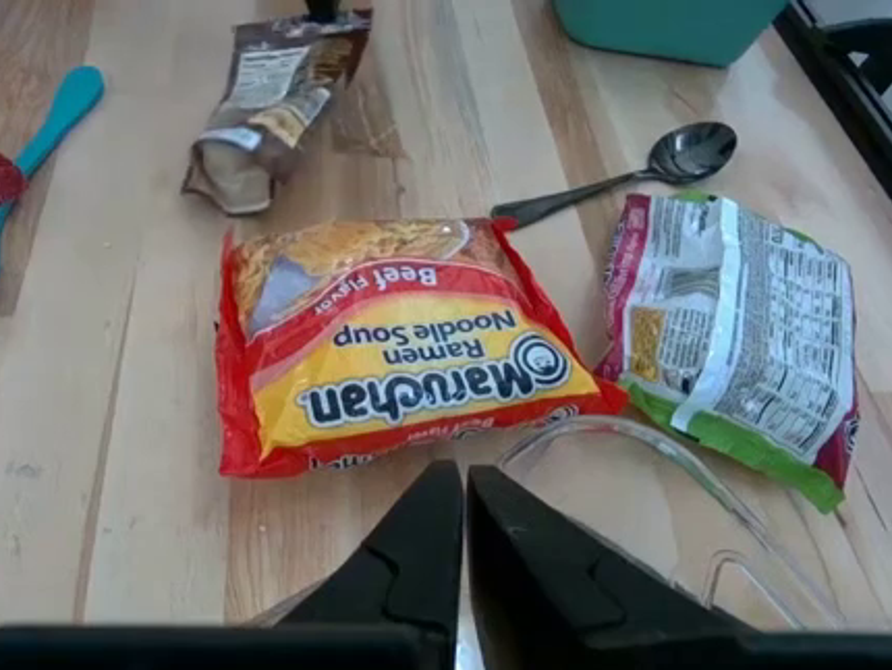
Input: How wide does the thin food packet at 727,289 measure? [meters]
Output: 0.117 meters
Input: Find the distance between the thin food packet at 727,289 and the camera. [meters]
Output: 0.285 meters
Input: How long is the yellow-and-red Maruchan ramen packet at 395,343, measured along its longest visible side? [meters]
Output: 0.136 meters
